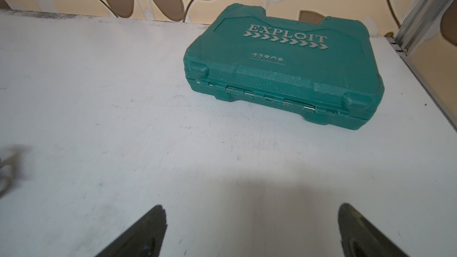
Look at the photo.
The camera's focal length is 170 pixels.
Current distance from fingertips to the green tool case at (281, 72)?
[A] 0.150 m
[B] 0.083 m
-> [A]
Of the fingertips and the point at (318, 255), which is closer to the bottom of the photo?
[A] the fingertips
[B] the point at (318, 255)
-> [B]
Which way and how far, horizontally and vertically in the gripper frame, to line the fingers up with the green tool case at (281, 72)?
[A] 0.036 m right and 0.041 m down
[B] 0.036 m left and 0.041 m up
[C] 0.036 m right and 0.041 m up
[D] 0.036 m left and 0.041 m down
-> [C]
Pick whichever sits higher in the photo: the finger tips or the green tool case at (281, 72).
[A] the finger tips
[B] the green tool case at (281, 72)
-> [B]
